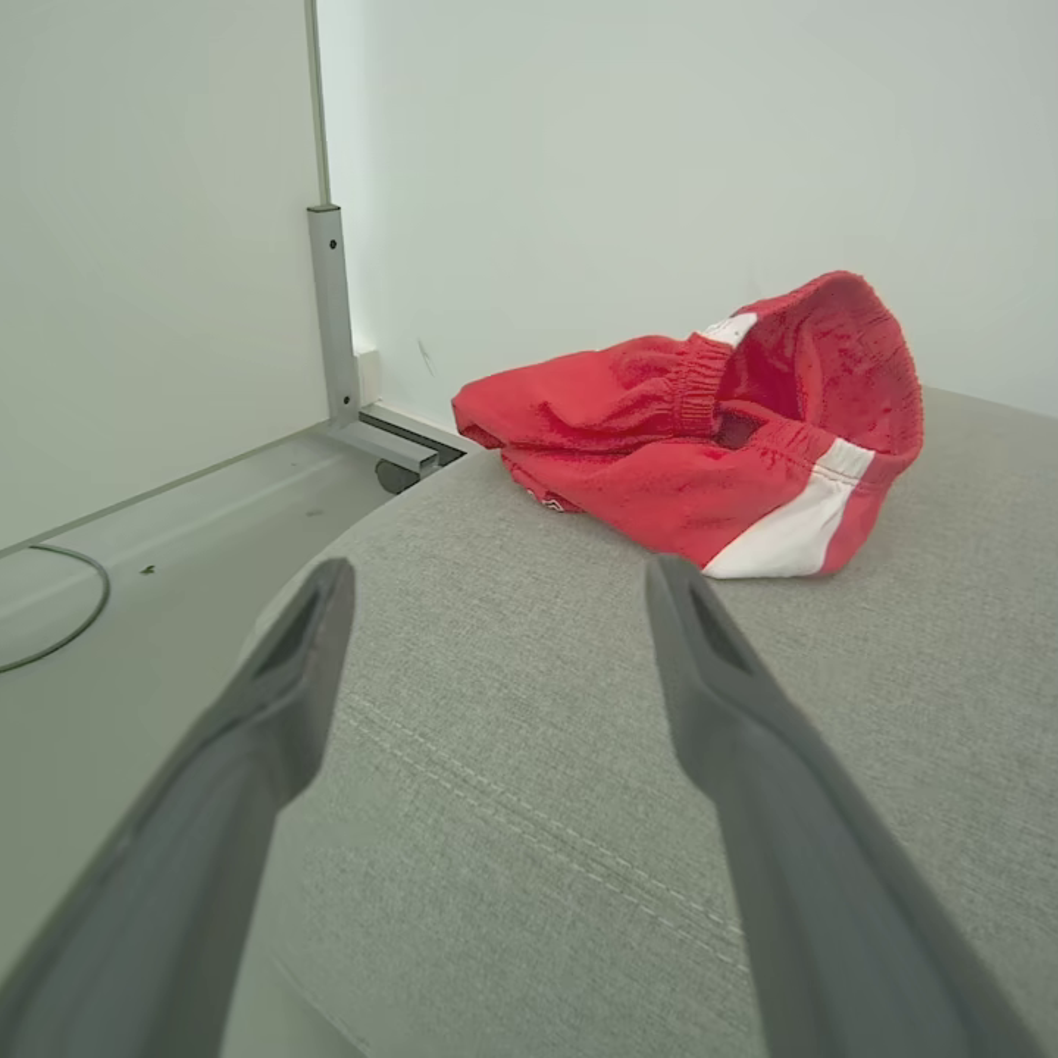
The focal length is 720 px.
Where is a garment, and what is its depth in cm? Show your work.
Pixel: (710, 426)
Edges: (668, 339), (739, 576)
Apparent size = √((739 − 668)² + (576 − 339)²) = 247 px
Real size ≈ 11.2 cm
Depth = focal length × real size / apparent size = 720 × 11.2 / 247 = 32.6 cm
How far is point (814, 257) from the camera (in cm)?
68.9
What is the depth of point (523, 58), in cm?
76.6
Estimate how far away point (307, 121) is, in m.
0.85
